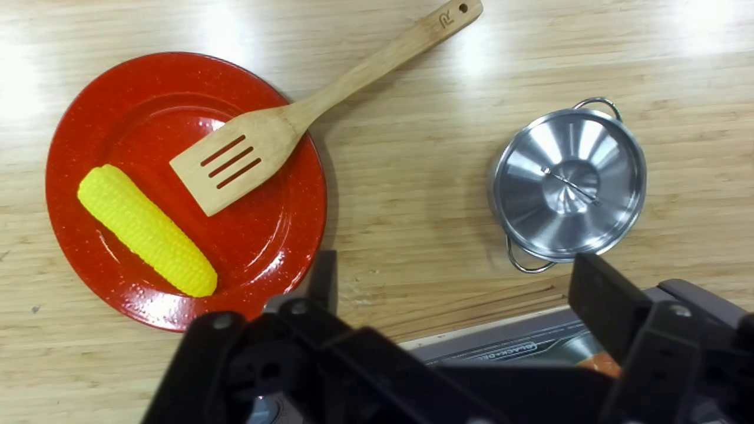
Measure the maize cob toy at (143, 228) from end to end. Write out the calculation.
Actual span ≈ 14.5 cm
Edges: (88, 173), (209, 294)
Span in the image = √((209 − 88)² + (294 − 173)²) = 171 px
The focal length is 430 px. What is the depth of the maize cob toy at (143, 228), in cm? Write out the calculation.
Depth = focal length × actual span / span in the image = 430 × 14.5 / 171 = 36.5 cm
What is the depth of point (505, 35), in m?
0.38
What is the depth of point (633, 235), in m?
0.40
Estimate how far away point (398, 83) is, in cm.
38.6
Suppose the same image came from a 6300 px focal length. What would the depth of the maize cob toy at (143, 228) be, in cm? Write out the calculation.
Depth = focal length × actual span / span in the image = 6300 × 14.5 / 171 = 534.2 cm
